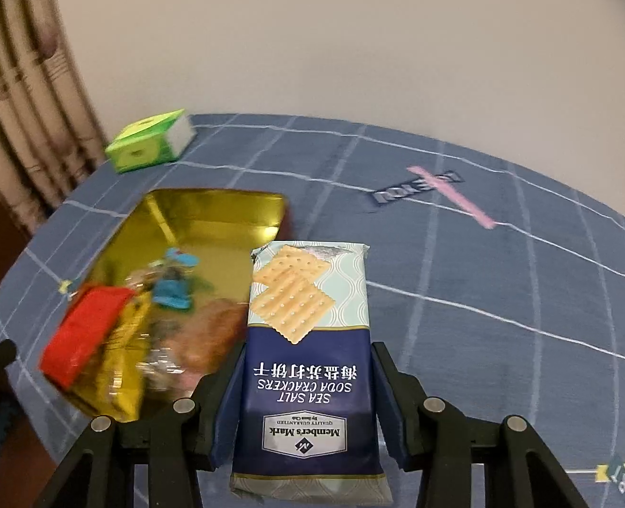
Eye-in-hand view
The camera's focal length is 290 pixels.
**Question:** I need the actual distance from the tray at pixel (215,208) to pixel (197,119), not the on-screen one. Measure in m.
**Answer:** 0.354m

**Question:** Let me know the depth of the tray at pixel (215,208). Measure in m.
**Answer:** 0.300m

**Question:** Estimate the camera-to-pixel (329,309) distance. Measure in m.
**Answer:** 0.121m

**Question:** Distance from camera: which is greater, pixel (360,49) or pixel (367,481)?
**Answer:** Pixel (360,49)

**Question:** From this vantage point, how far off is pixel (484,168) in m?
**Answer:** 0.359m

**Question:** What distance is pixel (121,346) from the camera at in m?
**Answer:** 0.167m

